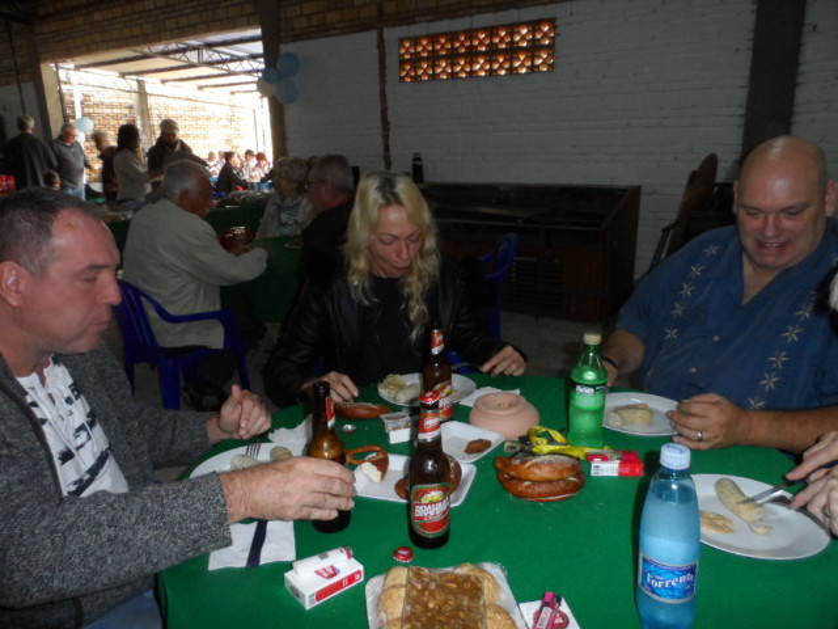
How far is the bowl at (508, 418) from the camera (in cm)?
123.7
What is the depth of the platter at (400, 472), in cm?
102.2
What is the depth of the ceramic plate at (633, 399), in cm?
127.2
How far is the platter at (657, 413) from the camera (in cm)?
127.2
